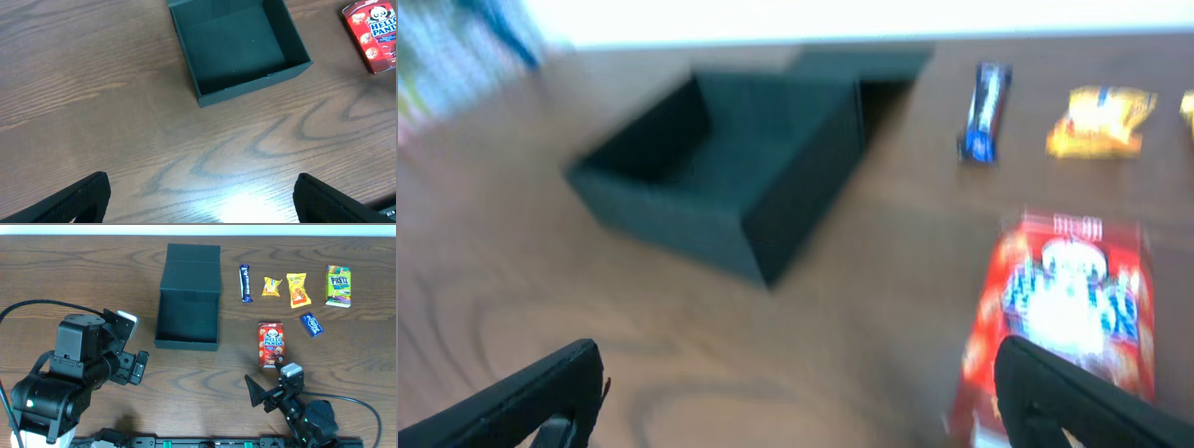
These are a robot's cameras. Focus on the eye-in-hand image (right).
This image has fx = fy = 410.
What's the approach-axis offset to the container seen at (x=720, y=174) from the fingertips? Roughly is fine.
33 cm
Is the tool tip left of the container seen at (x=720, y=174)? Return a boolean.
false
